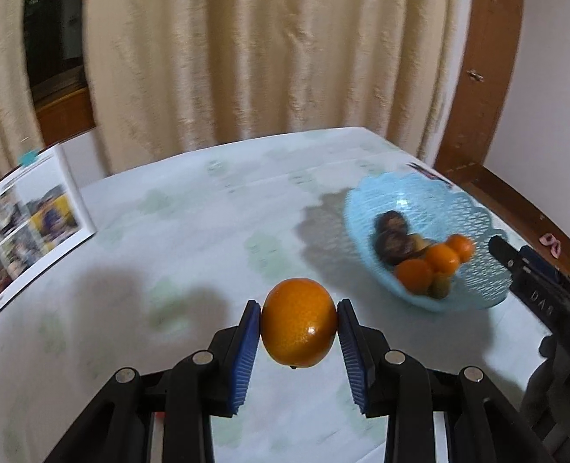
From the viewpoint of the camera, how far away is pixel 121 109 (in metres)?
0.496

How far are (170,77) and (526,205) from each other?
2665mm

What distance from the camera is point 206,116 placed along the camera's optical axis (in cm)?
66.6

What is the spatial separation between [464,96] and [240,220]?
1.660 metres

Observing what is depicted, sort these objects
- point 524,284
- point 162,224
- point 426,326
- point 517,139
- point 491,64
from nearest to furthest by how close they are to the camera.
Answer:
1. point 524,284
2. point 426,326
3. point 162,224
4. point 491,64
5. point 517,139

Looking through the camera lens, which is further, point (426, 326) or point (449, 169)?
point (449, 169)

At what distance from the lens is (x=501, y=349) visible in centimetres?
19.6

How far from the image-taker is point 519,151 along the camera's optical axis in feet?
5.123

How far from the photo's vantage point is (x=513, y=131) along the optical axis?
1555 millimetres

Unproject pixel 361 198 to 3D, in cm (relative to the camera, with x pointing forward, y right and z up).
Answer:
(30.9, 9.1, 4.0)

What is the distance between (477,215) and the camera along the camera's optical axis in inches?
11.54

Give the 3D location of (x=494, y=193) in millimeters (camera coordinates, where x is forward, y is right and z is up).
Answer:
(1926, 1965, 375)

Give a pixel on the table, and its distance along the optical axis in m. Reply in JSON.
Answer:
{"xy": [214, 222], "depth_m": 0.335}

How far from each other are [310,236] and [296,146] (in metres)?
0.243

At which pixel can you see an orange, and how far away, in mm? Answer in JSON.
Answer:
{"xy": [299, 322], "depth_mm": 105}

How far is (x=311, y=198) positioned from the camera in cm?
37.7

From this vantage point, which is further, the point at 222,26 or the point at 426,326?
the point at 222,26

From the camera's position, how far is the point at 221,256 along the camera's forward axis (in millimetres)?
292

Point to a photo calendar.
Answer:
(11, 243)

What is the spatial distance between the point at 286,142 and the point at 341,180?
0.479 feet
